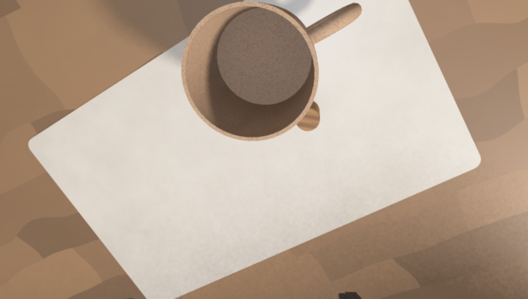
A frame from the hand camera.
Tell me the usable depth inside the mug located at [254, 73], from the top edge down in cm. 8.3
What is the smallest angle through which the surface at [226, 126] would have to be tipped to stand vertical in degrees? 1
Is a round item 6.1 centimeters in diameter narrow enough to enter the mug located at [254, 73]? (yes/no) Yes
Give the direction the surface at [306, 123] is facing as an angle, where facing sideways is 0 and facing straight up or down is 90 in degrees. 90
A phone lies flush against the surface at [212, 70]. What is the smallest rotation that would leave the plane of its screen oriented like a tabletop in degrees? 88
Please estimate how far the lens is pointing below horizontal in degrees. 69
